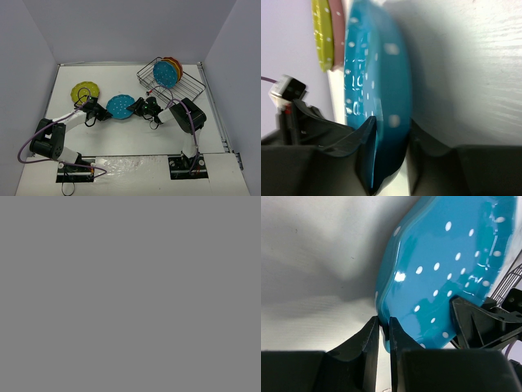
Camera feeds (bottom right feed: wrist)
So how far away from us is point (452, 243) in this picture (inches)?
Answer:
Around 6.6 inches.
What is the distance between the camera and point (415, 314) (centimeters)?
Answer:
Its depth is about 18.9 centimeters.
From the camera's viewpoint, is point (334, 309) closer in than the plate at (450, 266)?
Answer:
Yes
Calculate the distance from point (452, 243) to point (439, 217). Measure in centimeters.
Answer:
I get 3.6 centimeters.
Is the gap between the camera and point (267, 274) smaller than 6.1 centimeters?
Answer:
No
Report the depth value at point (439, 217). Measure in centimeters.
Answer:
Maybe 13.9 centimeters.
